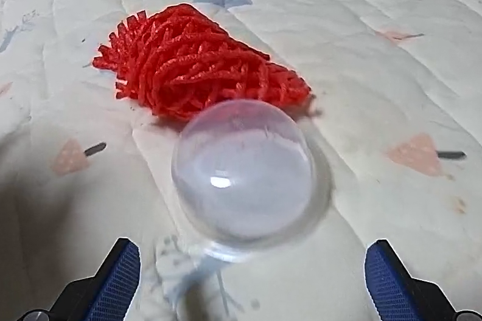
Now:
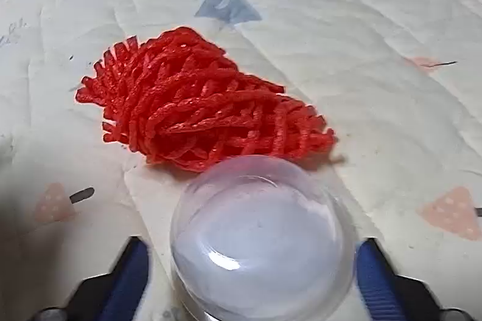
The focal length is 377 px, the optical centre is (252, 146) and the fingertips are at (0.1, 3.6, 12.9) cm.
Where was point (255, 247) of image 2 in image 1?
[243, 175]
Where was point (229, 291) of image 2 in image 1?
[220, 213]
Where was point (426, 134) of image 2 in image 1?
[394, 92]
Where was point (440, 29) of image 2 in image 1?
[411, 7]
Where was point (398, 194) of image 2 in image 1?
[366, 139]
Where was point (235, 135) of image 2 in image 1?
[226, 87]
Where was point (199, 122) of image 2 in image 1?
[196, 75]
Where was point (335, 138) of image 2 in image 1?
[312, 95]
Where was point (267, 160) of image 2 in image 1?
[252, 103]
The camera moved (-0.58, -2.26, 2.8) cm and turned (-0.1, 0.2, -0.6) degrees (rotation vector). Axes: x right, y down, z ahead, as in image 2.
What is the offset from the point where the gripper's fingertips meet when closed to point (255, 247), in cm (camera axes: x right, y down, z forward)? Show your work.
Same point in image 1: (243, 175)
Lens distortion: small
With the camera's turn undone = (243, 175) rotated by (0.1, -0.2, 0.6) degrees = (241, 174)
Parallax in y = 174 - 247 = -73 px
Pixels from centre = 174 - 146 = 28 px
Depth = (focal length * move down - pixels from centre * move ahead) / parallax = (377 * (-2.26) - 28 * 2.8) / (-73) = (-852.02 - 78.4) / (-73) = -930.42 / (-73) = 12.7 cm
Right of the camera = (x - centre x) * depth / focal length = (255 - 252) * 12.7 / 377 = 0.1 cm
Down from the camera = (y - centre y) * depth / focal length = (247 - 146) * 12.7 / 377 = 3.4 cm
Offset = (right, down, depth) - fingertips = (0.1, 3.4, 12.7) - (0.1, 3.6, 12.9) = (0.0, -0.2, -0.2) cm
Between the fingers? yes
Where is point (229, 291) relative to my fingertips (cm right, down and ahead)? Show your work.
Same point in image 1: (220, 213)
Lens distortion: too large to triangulate
Depth by eye ≈ 12.4 cm
Right of the camera ≈ -0.8 cm
Down from the camera ≈ 5.1 cm
Offset = (right, down, depth) - fingertips = (-0.8, 5.1, 12.4) - (0.1, 3.6, 12.9) = (-0.9, 1.5, -0.5) cm
Between the fingers? maybe
